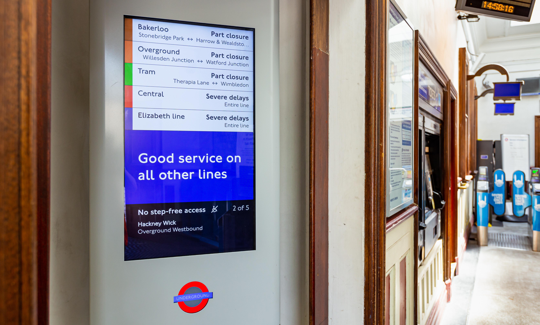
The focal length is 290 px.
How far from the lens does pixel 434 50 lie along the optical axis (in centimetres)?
237

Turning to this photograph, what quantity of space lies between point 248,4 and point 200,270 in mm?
636

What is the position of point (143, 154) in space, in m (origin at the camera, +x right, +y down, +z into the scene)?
(-0.27, -0.02, 0.63)

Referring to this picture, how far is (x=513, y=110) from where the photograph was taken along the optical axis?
4891 mm

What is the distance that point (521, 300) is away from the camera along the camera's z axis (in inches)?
113

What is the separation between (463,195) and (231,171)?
452 centimetres

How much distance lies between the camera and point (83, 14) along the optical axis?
63cm

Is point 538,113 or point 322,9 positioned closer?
point 322,9

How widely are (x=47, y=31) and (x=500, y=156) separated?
815cm

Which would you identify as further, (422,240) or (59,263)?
(422,240)

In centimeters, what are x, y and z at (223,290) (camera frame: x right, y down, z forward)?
(-11, 30, 68)

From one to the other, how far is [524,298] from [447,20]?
2.87 meters

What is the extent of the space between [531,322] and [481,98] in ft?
19.7

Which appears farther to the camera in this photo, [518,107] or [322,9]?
[518,107]

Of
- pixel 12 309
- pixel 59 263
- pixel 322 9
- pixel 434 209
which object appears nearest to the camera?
pixel 12 309

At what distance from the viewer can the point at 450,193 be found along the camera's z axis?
301 centimetres

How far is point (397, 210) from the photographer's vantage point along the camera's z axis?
148cm

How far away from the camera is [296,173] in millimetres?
865

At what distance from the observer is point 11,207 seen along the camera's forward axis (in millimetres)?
336

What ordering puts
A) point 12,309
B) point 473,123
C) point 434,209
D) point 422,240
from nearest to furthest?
point 12,309 < point 422,240 < point 434,209 < point 473,123

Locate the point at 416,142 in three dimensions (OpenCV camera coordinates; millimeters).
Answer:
(895, -124, 1792)

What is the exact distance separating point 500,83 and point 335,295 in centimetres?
465

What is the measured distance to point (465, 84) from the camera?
13.1ft
